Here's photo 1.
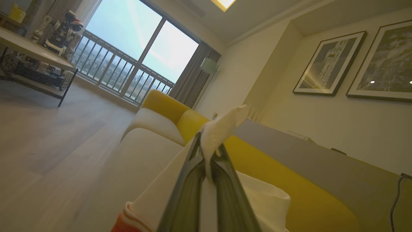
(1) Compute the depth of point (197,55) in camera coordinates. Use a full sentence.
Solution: From the viewpoint of this photo, point (197,55) is 3.52 m away.
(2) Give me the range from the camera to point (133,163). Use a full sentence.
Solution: From where the picture was taken, point (133,163) is about 0.70 m away.
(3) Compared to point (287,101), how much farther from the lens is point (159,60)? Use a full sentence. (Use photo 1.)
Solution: Along the optical axis, point (159,60) is offset behind point (287,101) by 1.76 m.
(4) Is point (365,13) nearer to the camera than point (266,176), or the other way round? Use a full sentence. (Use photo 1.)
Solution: Looking at point (266,176) and point (365,13), what sits nearer the lens is point (266,176).
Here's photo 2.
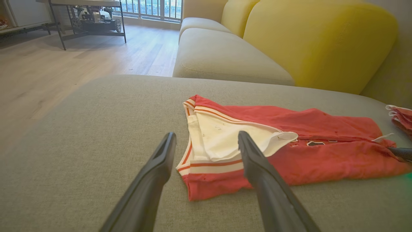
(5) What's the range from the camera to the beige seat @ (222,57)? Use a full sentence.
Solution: From where the picture was taken, the beige seat @ (222,57) is about 0.73 m away.
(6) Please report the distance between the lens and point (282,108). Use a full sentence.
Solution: Point (282,108) has a depth from the camera of 0.32 m.
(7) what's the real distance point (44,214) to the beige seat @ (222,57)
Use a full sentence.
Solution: The Euclidean distance from point (44,214) to the beige seat @ (222,57) measures 0.74 m.
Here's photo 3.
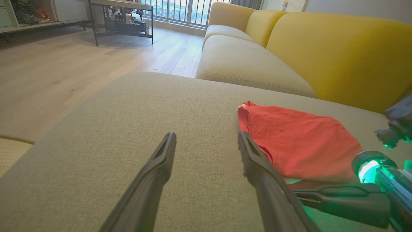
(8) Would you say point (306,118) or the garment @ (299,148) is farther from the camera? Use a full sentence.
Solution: Of point (306,118) and the garment @ (299,148), the more distant from the viewpoint is point (306,118).
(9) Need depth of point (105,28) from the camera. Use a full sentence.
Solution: From where the picture was taken, point (105,28) is about 2.27 m away.
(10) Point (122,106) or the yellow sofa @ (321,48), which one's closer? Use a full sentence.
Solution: For the yellow sofa @ (321,48) versus point (122,106), closer to the camera is point (122,106).
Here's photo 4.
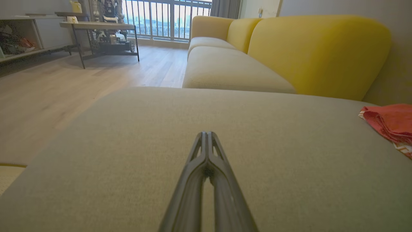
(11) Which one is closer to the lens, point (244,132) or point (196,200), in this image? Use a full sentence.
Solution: Looking at point (244,132) and point (196,200), what sits nearer the lens is point (196,200).
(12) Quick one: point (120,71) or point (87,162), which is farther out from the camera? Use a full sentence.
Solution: Of point (87,162) and point (120,71), the one farther from the camera is point (120,71).
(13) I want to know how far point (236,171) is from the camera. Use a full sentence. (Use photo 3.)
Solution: Relative to the camera, point (236,171) sits at a depth of 0.23 m.
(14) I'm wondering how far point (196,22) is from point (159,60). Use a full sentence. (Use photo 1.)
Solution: The 3D distance between point (159,60) and point (196,22) comes to 1.14 m.
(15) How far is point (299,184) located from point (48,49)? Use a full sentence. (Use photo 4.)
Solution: The Euclidean distance from point (299,184) to point (48,49) measures 2.82 m.
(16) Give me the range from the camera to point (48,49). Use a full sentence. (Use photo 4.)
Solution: The distance between the lens and point (48,49) is 1.84 m.
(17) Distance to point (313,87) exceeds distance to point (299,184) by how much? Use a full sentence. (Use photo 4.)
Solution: Measured from the camera, point (313,87) sits behind point (299,184) by 0.50 m.
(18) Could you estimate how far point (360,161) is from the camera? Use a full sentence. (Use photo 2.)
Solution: The range from the camera to point (360,161) is 0.25 m.
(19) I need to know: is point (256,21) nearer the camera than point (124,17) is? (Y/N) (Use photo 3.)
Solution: Y
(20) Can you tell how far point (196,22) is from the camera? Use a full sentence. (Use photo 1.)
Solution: Point (196,22) has a depth from the camera of 3.33 m.
